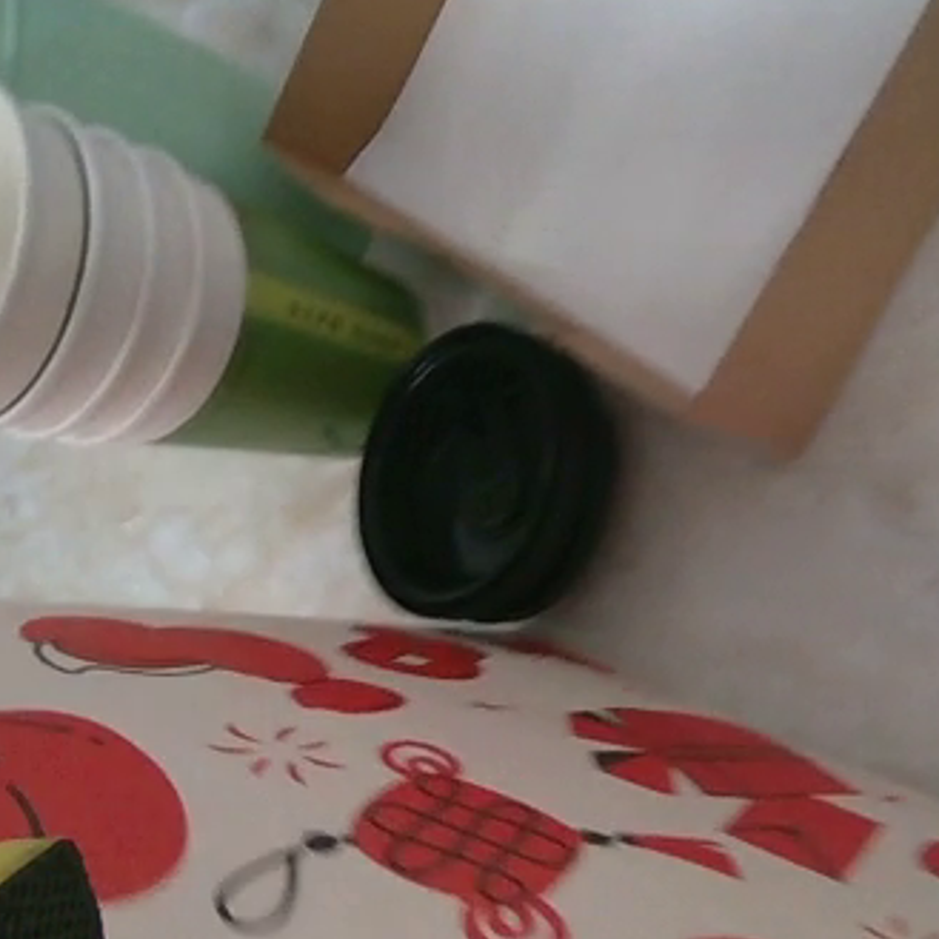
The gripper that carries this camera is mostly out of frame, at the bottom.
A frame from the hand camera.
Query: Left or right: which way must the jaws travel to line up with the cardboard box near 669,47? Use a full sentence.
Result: Relative to my fingers, the cardboard box near 669,47 is on my right.
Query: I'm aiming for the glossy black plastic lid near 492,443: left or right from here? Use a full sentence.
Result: For alignment with the glossy black plastic lid near 492,443, the direction of travel is left.
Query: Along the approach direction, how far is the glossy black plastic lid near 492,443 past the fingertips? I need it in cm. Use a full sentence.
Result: Along where the gripper points, the separation between its tips and the glossy black plastic lid near 492,443 is 24.6 cm.
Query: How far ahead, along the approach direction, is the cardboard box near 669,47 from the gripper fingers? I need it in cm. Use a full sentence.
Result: The remaining forward travel before the fingers are even with the cardboard box near 669,47 is 29.0 cm.
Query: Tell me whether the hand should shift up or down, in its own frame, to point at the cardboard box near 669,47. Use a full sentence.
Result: In the gripper frame, the vertical direction toward the cardboard box near 669,47 is up.
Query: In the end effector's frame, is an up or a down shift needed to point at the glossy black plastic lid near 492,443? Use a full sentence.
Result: In the gripper's own frame, the vertical direction toward the glossy black plastic lid near 492,443 is down.
